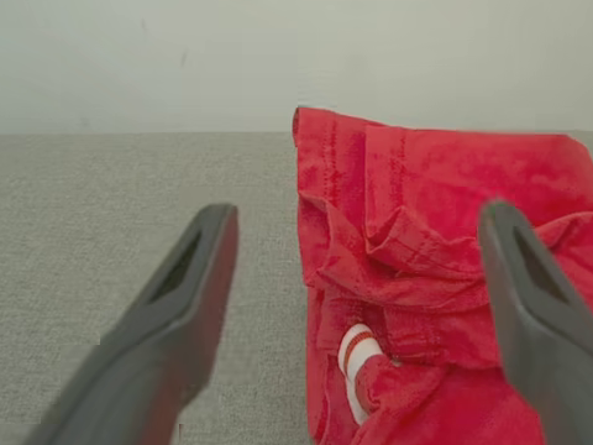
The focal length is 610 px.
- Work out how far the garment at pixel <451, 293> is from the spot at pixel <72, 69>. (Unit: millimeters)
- Approx. 529 mm
